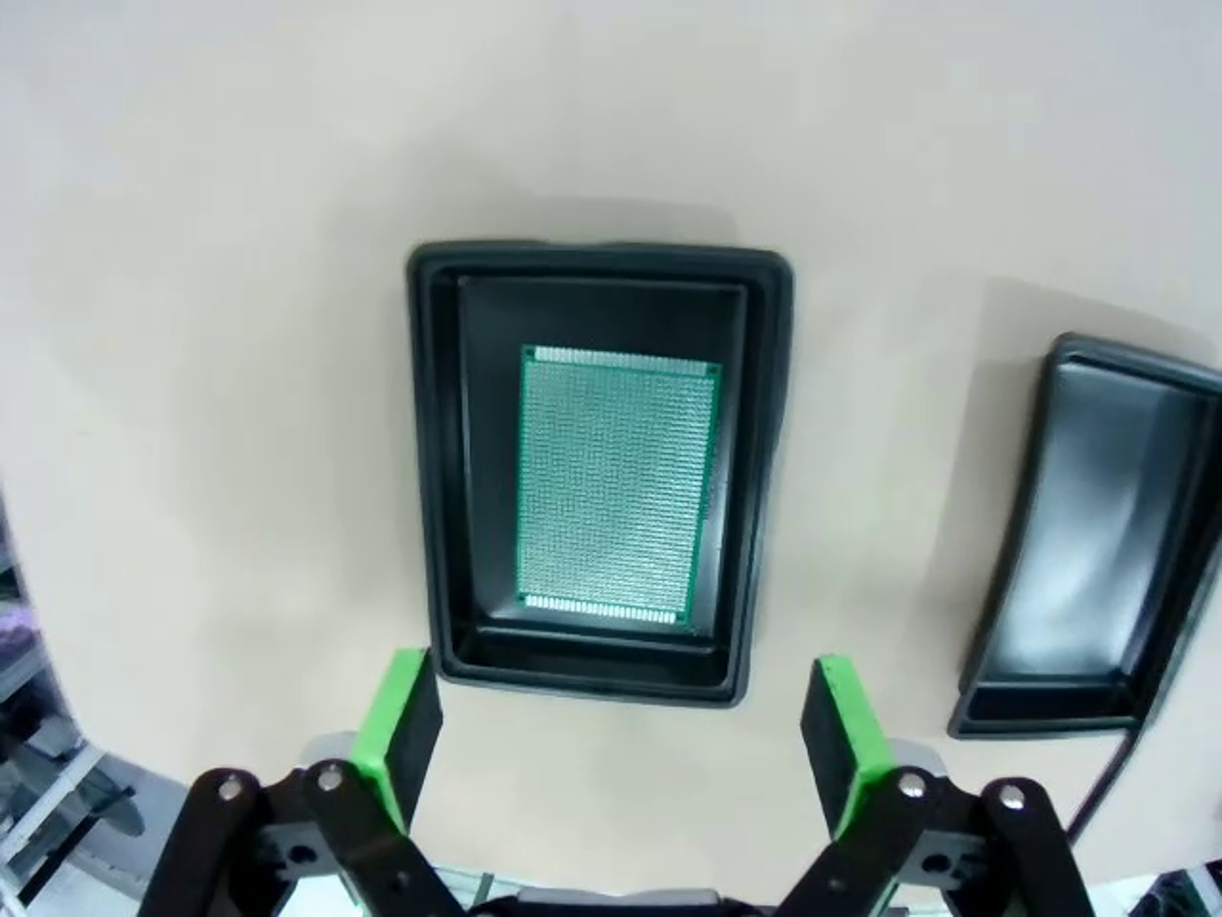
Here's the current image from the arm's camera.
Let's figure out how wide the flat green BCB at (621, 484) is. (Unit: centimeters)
8.0cm.
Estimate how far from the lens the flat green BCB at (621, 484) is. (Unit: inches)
11.3in.
